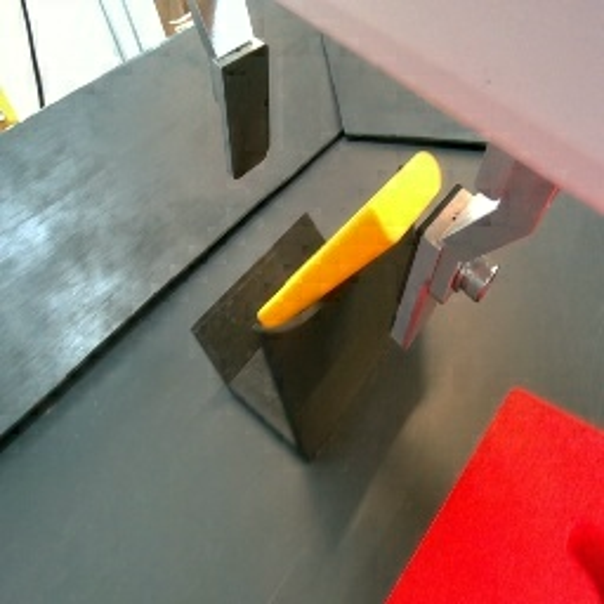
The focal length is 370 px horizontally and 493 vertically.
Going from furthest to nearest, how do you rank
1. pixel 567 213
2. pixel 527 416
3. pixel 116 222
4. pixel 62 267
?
pixel 116 222, pixel 62 267, pixel 567 213, pixel 527 416

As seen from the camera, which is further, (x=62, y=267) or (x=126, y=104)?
(x=126, y=104)

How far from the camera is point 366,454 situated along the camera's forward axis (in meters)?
0.20

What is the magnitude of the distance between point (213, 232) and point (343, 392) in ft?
0.78

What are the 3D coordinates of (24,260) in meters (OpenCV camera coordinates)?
(-0.251, -0.031, 0.340)

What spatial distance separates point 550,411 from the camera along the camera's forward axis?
128mm

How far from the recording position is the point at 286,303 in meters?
0.20

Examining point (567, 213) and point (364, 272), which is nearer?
point (364, 272)

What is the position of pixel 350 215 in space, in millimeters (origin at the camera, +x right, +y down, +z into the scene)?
(54, -65, 360)

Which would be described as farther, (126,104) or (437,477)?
(126,104)

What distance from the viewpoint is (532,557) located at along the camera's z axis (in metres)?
0.10

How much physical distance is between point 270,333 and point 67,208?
30.1 cm

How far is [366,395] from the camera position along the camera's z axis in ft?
0.73

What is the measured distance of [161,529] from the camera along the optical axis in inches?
8.24

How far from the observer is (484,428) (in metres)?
0.19

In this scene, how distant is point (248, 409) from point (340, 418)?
64 millimetres

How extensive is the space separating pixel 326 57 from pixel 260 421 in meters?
0.42

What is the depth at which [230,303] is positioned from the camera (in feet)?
0.88

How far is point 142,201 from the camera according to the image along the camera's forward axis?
38.6cm

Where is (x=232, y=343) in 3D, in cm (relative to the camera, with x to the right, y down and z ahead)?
(-4.4, 2.1, 26.3)

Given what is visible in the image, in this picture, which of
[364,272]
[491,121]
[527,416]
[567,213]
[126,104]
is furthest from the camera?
[126,104]

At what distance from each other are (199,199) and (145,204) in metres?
0.06

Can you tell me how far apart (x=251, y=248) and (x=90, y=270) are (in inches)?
6.10
